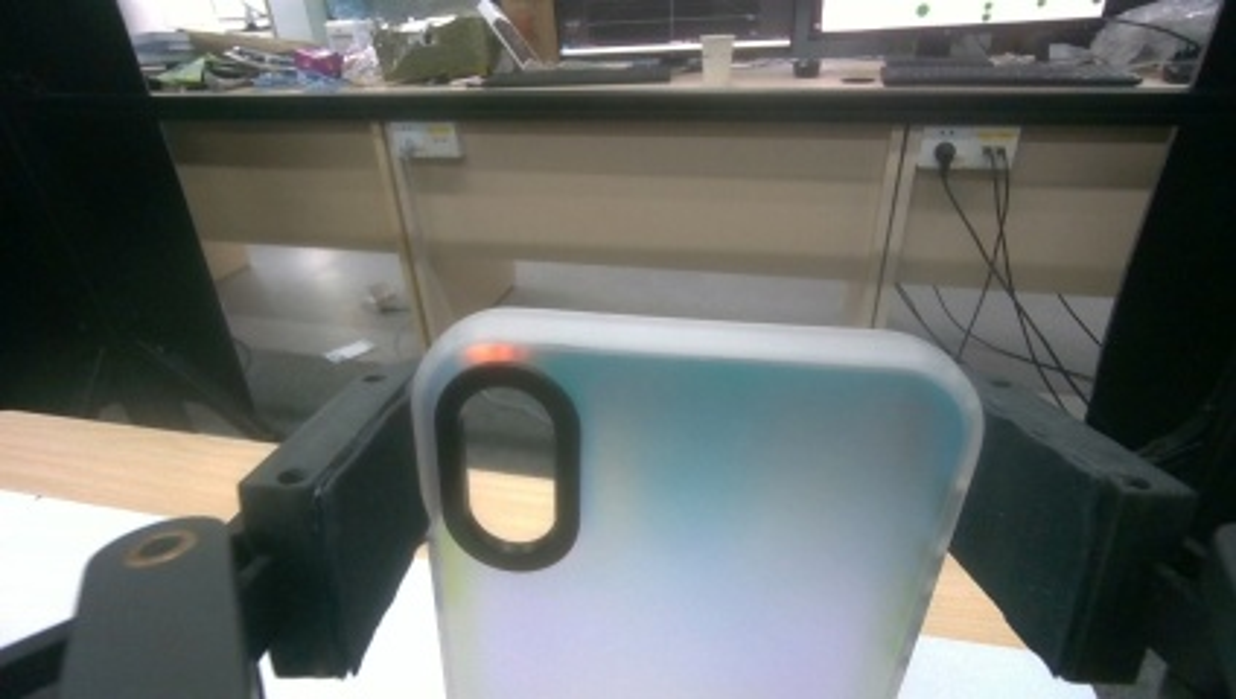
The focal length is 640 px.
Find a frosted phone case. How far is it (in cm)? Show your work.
Pixel: (727, 575)
Endpoints: (427, 503), (960, 503)
Apparent size = 960 − 427 = 533 px
True size ≈ 6.9 cm
Distance from the camera = focal length × true size ÷ apparent size = 640 × 6.9 ÷ 533 = 8.3 cm
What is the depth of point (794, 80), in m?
1.360
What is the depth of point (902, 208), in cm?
134.8
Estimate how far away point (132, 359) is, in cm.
134.6
